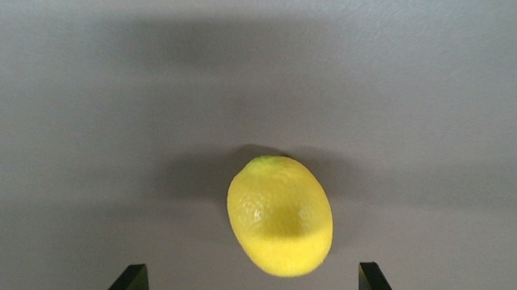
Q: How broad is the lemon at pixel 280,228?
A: 0.066 metres
